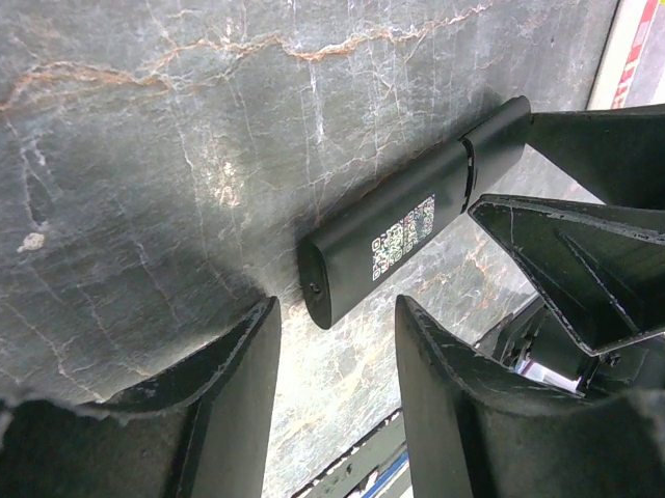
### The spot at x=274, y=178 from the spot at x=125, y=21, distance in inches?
2.2

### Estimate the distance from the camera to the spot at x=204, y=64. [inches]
4.0

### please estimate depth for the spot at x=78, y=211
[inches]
3.7

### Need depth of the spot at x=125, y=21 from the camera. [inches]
3.4

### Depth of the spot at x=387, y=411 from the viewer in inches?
10.8

